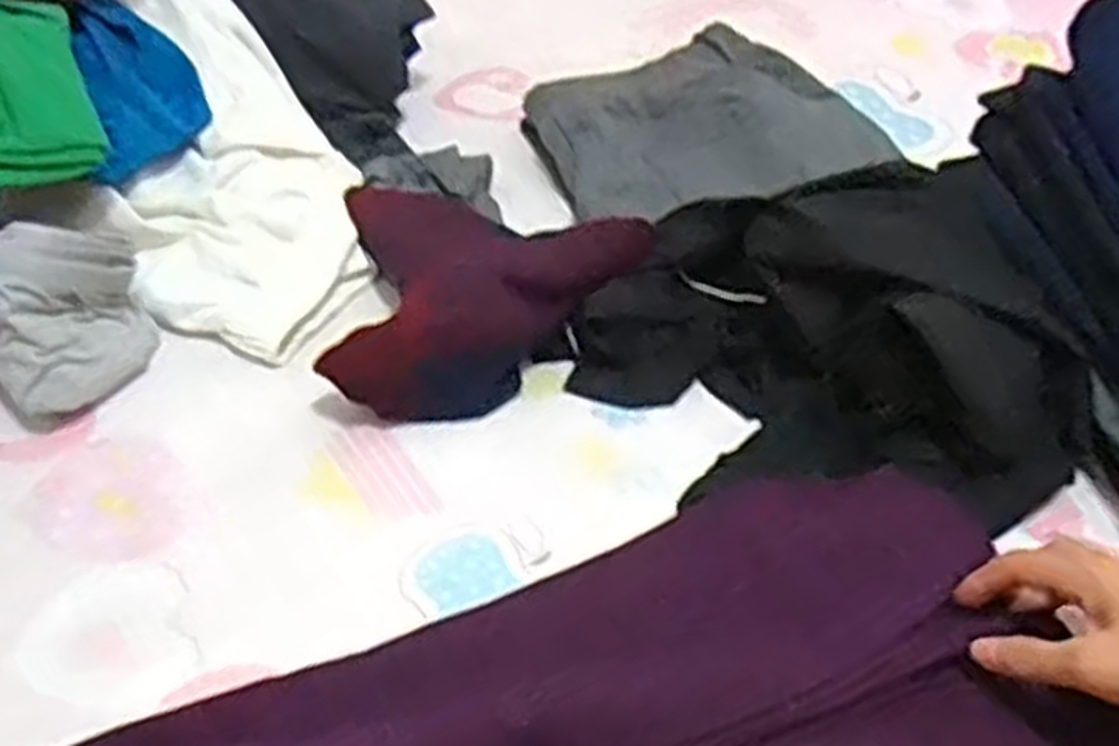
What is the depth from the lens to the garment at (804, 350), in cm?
67.8
